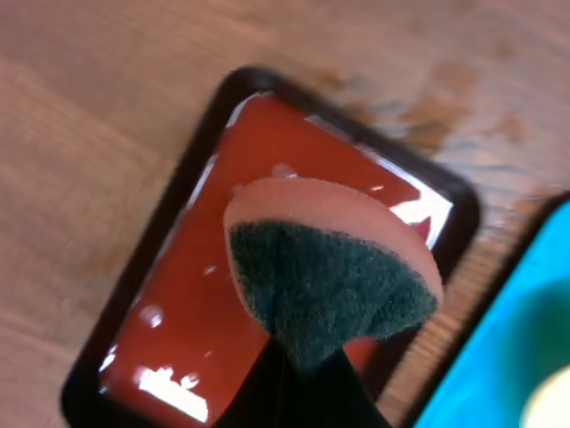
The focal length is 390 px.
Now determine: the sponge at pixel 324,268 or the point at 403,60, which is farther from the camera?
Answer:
That would be the point at 403,60.
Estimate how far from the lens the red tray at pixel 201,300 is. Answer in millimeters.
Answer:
It's roughly 289 mm from the lens.
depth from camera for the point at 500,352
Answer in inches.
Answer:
Roughly 10.9 in.
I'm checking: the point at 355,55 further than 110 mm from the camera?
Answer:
yes
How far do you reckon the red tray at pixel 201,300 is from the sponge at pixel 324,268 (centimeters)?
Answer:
It comes to 21.9 cm.
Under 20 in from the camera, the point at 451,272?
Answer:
yes
